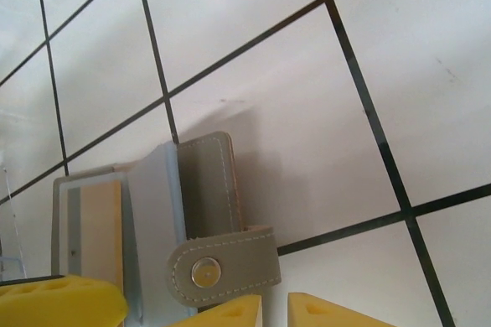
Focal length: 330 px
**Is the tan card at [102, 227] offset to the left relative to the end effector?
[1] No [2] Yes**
2

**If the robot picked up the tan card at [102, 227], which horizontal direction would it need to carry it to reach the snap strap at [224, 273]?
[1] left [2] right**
2

